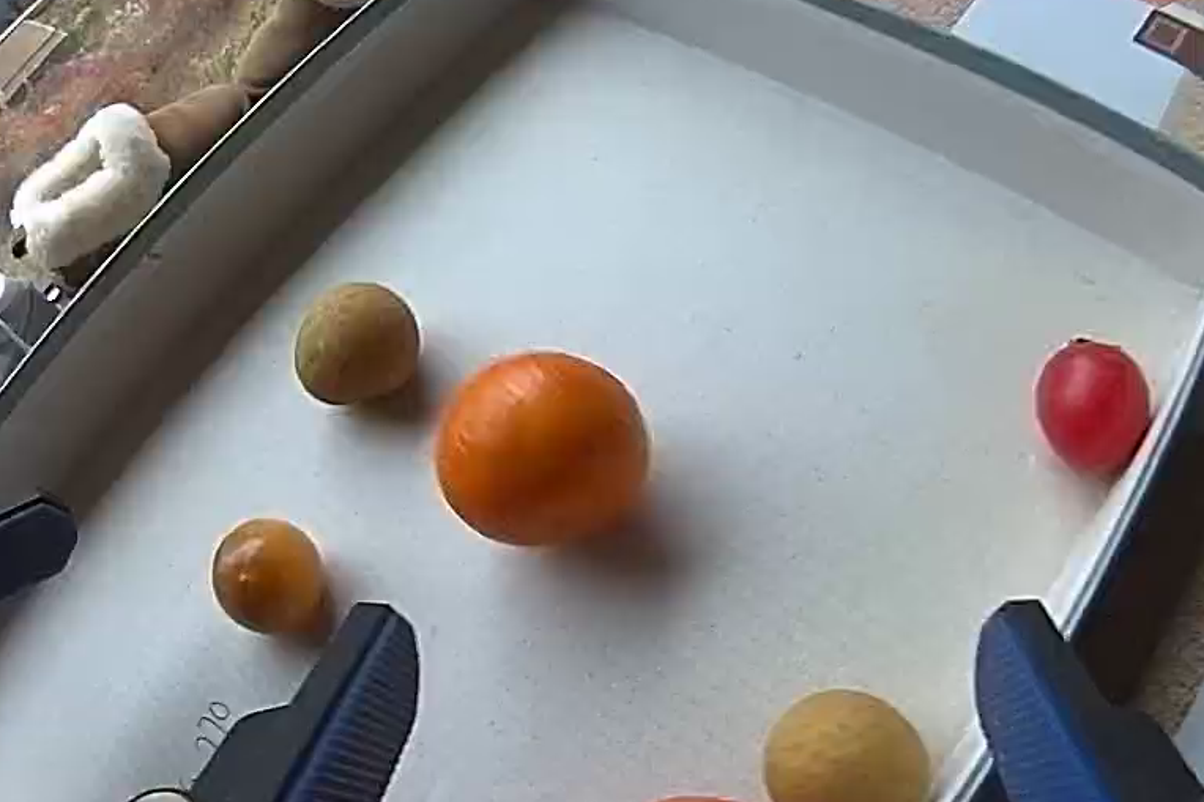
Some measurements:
Pick the tan fruit @ (845, 766) as your reference: is the large orange @ (542, 449) to the left or to the right in the frame? Answer: left
Is the large orange @ (542, 449) wider than 8 centimetres in width? Answer yes or no. Answer: no
